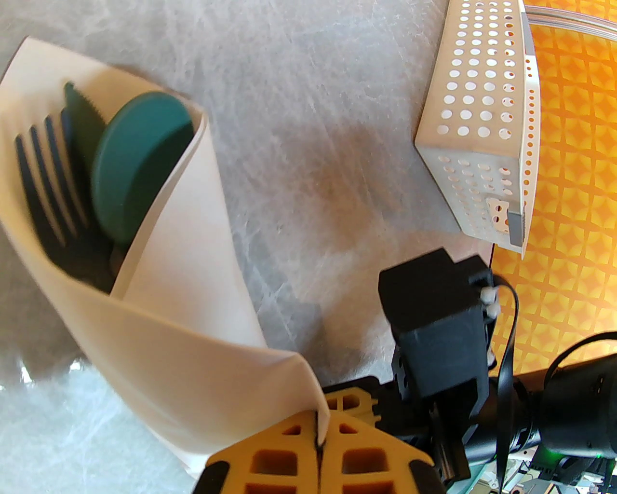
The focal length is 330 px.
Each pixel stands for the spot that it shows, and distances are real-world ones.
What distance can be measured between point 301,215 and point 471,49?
211 mm

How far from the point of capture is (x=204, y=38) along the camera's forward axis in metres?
0.091

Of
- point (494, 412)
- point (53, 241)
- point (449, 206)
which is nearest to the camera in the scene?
point (53, 241)

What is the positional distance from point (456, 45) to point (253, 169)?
226 millimetres

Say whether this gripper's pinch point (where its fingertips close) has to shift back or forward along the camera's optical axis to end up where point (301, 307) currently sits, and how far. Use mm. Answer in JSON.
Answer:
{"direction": "forward", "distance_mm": 76}

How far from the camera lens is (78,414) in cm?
8.5

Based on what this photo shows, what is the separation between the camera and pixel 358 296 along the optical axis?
208mm

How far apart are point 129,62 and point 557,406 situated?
236mm

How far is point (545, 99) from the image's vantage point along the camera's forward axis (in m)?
0.457

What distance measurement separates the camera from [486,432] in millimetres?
139

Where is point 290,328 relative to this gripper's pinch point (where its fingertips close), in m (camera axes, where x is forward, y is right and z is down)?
(0.073, -0.004, -0.009)

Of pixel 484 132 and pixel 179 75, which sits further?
pixel 484 132

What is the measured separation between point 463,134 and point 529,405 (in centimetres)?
18.0

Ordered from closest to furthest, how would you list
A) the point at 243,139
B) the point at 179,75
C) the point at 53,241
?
1. the point at 53,241
2. the point at 179,75
3. the point at 243,139

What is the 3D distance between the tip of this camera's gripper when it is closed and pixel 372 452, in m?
0.032

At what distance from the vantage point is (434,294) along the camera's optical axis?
0.366 feet

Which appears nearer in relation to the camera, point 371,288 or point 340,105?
point 340,105

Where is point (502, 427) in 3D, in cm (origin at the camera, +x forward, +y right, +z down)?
(13.3, 10.7, 9.4)

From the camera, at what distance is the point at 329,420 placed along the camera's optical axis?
78mm

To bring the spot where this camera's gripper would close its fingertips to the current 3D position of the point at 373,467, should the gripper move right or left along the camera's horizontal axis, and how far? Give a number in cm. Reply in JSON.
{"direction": "right", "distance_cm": 2.2}

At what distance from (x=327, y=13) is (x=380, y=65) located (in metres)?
0.054

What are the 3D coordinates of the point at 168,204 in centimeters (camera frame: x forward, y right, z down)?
(8.5, -4.0, -1.5)

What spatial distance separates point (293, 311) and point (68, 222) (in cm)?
11.7

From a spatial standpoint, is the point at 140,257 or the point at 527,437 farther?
the point at 527,437

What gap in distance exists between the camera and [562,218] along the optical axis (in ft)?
1.622

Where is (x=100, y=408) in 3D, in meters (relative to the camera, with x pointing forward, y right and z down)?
(0.093, -0.080, 0.058)

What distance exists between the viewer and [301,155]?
142 mm
